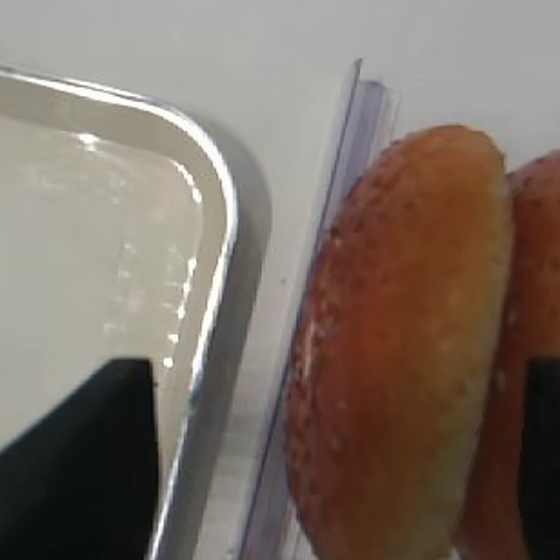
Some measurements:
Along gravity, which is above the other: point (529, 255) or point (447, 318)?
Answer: point (447, 318)
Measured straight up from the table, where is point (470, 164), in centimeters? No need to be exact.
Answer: around 8 centimetres
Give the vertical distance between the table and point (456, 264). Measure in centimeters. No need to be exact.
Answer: around 10 centimetres
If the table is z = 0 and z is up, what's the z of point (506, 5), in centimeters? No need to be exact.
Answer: around 0 centimetres
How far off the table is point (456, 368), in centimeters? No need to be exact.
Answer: around 11 centimetres
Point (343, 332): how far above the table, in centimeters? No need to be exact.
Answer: around 9 centimetres
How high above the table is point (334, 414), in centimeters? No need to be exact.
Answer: around 9 centimetres
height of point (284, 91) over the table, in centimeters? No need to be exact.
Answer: around 0 centimetres
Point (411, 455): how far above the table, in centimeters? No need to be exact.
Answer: around 10 centimetres
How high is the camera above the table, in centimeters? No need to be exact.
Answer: around 24 centimetres
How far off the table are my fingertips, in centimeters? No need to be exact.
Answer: around 12 centimetres
